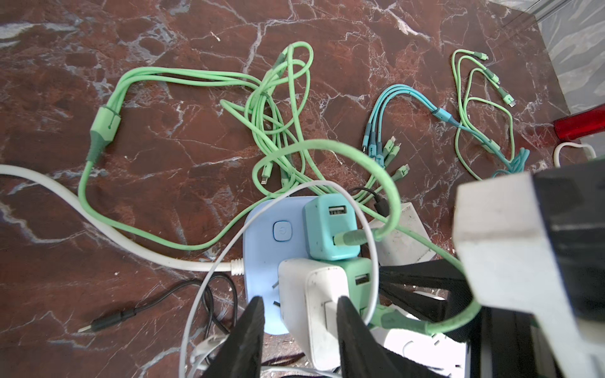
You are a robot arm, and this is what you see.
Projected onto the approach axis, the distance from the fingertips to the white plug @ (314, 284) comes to 2 centimeters.
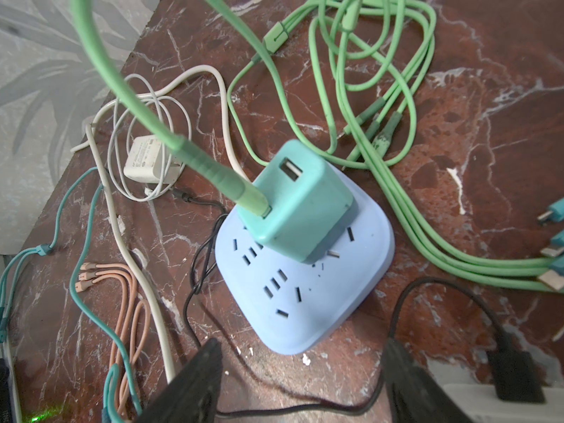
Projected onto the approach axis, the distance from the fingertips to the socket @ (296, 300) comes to 3 centimeters.
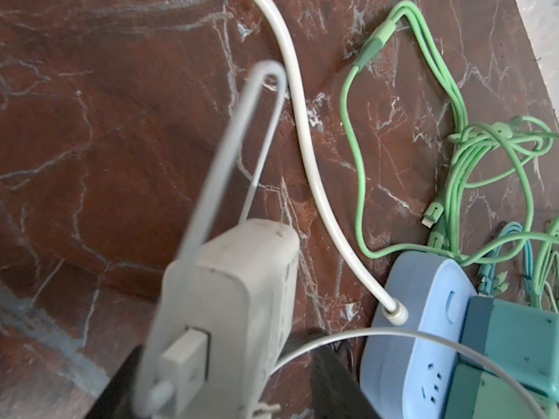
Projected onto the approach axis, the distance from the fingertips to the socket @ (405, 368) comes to 6 centimeters.
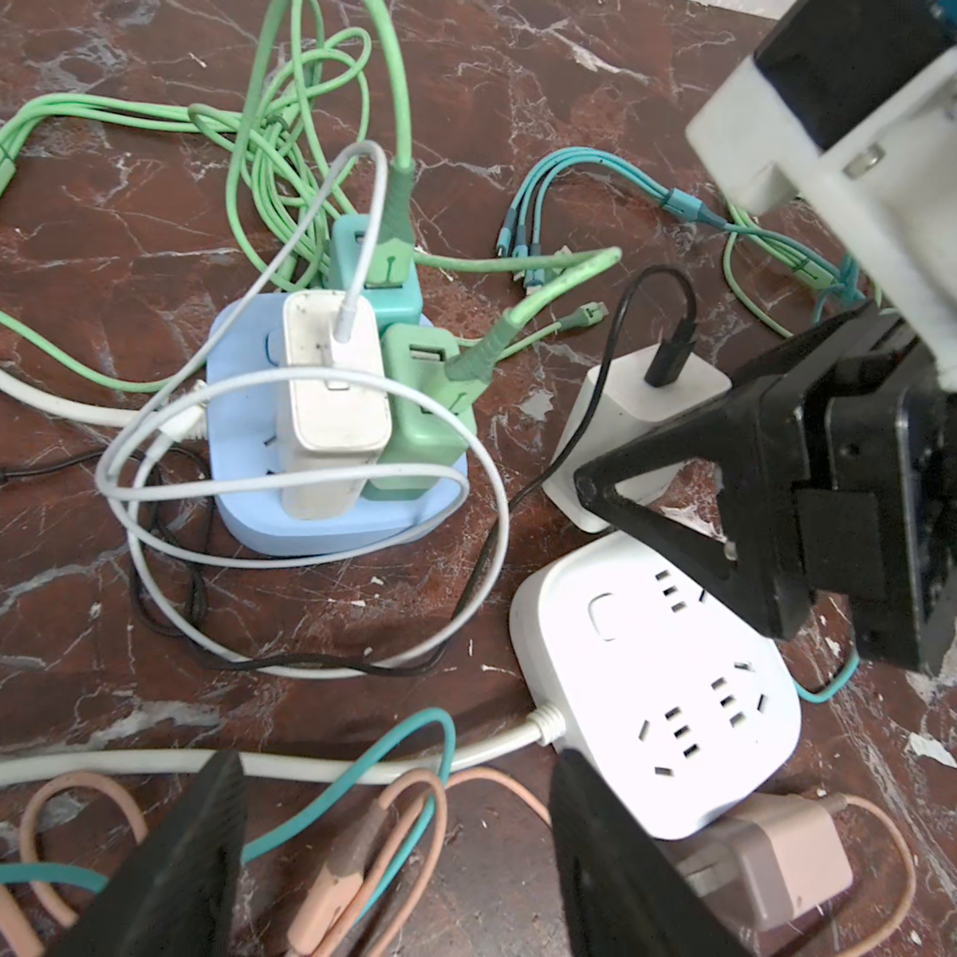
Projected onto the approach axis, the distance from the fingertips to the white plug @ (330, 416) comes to 7 centimeters.
